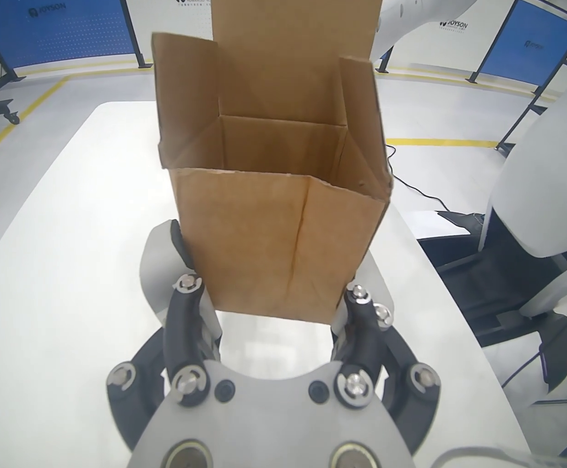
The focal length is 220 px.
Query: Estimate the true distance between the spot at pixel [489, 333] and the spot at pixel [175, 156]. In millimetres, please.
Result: 877 millimetres
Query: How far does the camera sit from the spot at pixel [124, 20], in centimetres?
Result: 199.5 centimetres
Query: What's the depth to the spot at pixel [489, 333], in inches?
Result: 23.8 inches
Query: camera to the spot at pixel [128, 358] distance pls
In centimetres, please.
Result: 19.6 centimetres
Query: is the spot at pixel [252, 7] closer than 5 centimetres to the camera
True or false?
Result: false
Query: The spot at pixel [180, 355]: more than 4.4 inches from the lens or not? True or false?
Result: false
